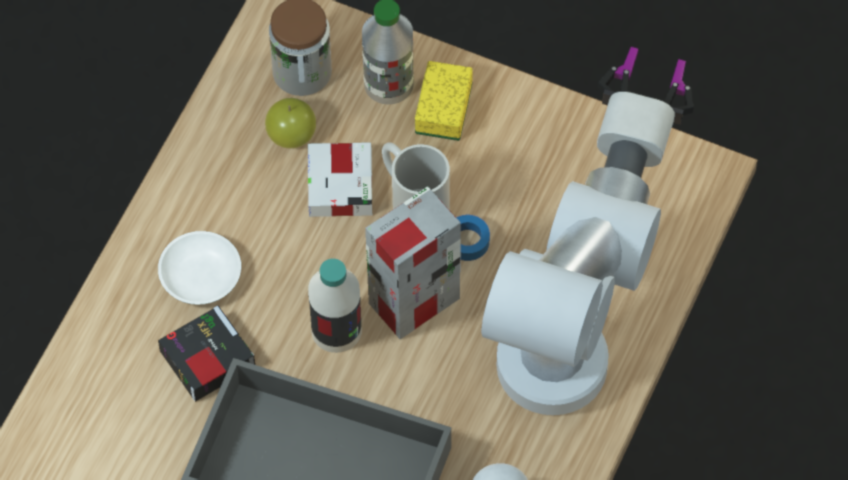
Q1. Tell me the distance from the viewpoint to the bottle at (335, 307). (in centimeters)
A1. 354

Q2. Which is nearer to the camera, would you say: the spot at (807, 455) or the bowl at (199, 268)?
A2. bowl at (199, 268)

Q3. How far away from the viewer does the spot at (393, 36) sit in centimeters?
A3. 369

